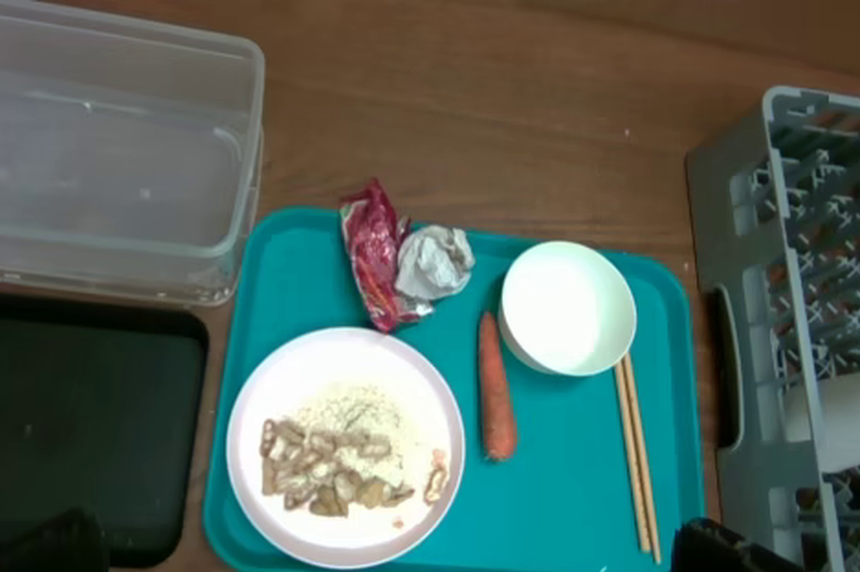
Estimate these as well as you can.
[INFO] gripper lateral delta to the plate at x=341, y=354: left 0.04 m
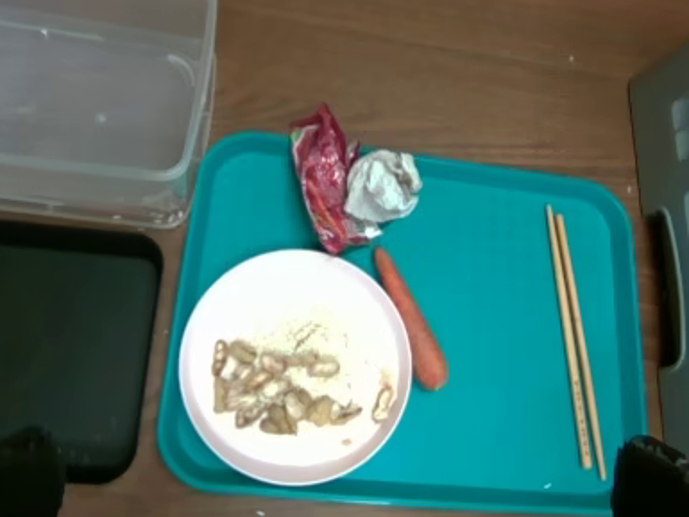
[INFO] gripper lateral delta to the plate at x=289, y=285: left 0.04 m
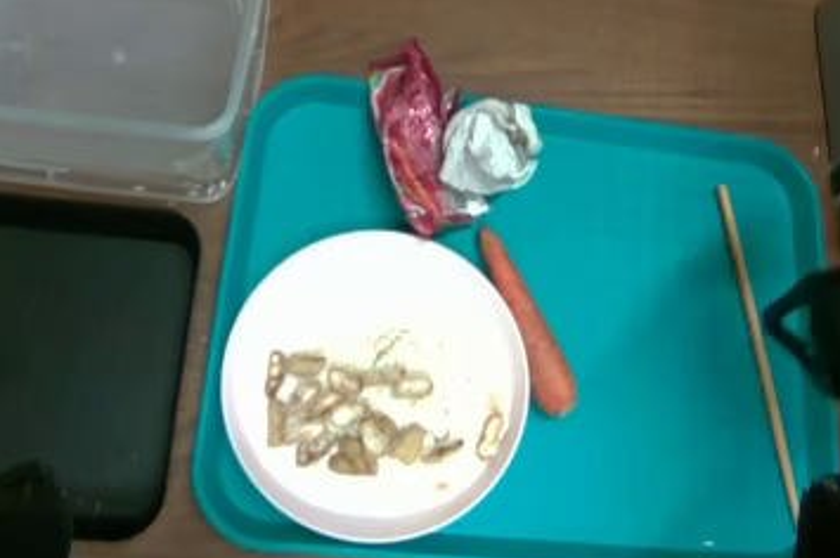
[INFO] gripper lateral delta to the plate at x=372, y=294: left 0.04 m
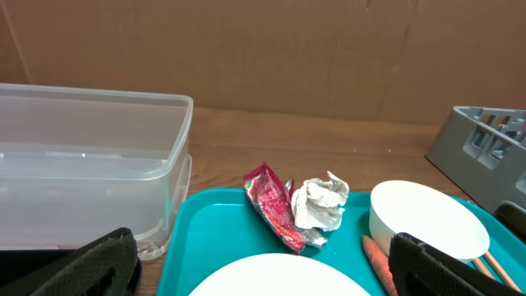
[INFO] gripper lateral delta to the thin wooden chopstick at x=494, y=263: right 0.26 m
